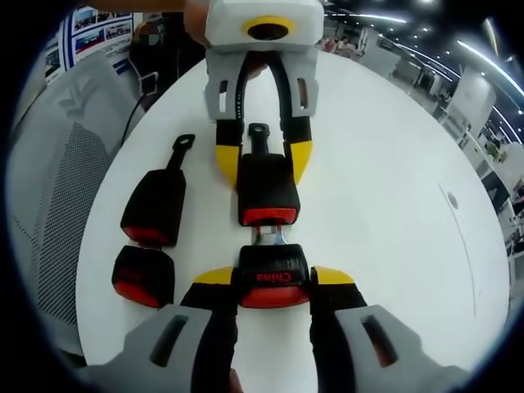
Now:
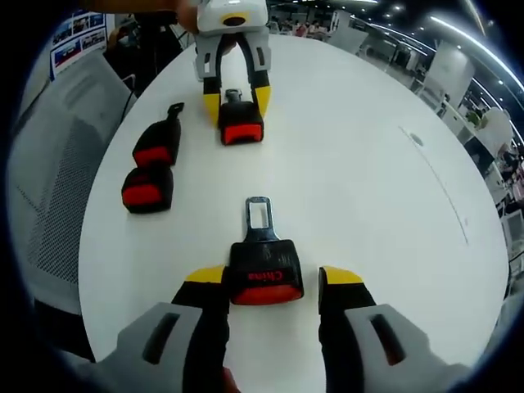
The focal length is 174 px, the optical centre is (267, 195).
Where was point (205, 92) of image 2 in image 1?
[219, 141]
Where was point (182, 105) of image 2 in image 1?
[192, 138]
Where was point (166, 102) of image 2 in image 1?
[175, 128]
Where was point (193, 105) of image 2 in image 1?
[209, 139]
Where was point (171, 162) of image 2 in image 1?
[172, 243]
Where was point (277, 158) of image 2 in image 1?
[312, 250]
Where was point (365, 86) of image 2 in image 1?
[406, 126]
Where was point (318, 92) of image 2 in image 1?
[363, 137]
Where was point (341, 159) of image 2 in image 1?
[384, 246]
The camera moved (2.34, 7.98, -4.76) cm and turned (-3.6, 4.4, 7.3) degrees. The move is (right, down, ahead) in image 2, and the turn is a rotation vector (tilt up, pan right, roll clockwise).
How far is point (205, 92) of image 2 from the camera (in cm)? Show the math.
In image 1: (219, 141)
Lens distortion: too large to triangulate
Depth ≈ 17.6 cm
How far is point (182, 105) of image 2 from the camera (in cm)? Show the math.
In image 1: (192, 138)
Lens distortion: too large to triangulate
Depth ≈ 24.1 cm
